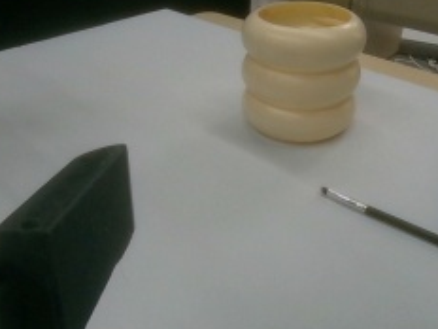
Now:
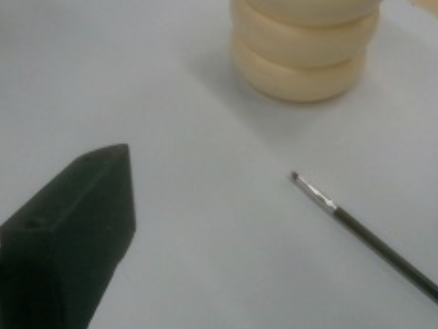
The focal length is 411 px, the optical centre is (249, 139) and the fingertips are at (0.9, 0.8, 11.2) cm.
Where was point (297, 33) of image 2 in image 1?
[300, 80]
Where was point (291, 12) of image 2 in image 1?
[294, 62]
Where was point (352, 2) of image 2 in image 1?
[340, 51]
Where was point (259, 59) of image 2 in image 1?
[271, 109]
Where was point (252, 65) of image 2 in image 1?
[265, 116]
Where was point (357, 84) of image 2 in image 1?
[352, 126]
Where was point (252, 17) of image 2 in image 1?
[262, 75]
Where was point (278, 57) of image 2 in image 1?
[287, 103]
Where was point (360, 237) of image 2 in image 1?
[393, 226]
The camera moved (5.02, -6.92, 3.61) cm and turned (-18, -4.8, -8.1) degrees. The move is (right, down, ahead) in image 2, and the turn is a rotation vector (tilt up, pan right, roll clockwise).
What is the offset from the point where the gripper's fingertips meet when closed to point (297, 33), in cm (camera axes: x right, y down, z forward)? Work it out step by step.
Match in image 1: (300, 80)
Lens distortion: small
With the camera's turn undone = (300, 80) rotated by (18, 4.8, 8.1) degrees = (361, -53)
Parallax in y = -53 - 33 = -86 px
Pixels from centre = -53 - 139 = -192 px
Depth = (focal length × move down - pixels from centre × move ahead) / parallax = (411 × (-6.92) - (-192) × 3.61) / (-86) = (-2844.12 - (-693.12)) / (-86) = -2151 / (-86) = 25.0 cm
Right of the camera = (x - centre x) × depth / focal length = (297 - 249) × 25.0 / 411 = 2.9 cm
Down from the camera = (y - centre y) × depth / focal length = (33 - 139) × 25.0 / 411 = -6.4 cm
From the fingertips = (right, down, depth) - fingertips = (2.9, -6.4, 25.0) - (0.9, 0.8, 11.2) = (2.0, -7.2, 13.8) cm
Would closing now pinch that exact spot? no
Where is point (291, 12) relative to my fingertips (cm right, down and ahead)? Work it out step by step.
Match in image 1: (294, 62)
Lens distortion: small
With the camera's turn undone = (294, 62) rotated by (18, 4.8, 8.1) degrees = (359, -76)
Parallax in y = -76 - 12 = -88 px
Pixels from centre = -76 - 139 = -215 px
Depth = (focal length × move down - pixels from centre × move ahead) / parallax = (411 × (-6.92) - (-215) × 3.61) / (-88) = (-2844.12 - (-776.15)) / (-88) = -2067.97 / (-88) = 23.5 cm
Right of the camera = (x - centre x) × depth / focal length = (291 - 249) × 23.5 / 411 = 2.4 cm
Down from the camera = (y - centre y) × depth / focal length = (12 - 139) × 23.5 / 411 = -7.3 cm
From the fingertips = (right, down, depth) - fingertips = (2.4, -7.3, 23.5) - (0.9, 0.8, 11.2) = (1.5, -8.1, 12.3) cm
Would closing now pinch that exact spot? no
